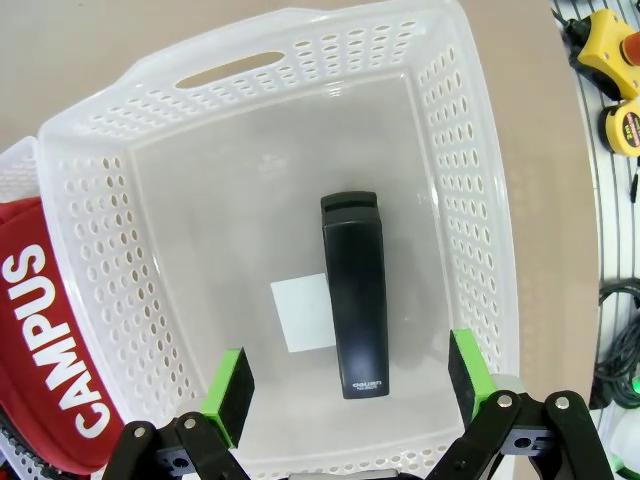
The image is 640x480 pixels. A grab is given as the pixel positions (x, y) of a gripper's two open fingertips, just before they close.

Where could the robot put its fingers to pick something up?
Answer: [[314, 295], [399, 286]]

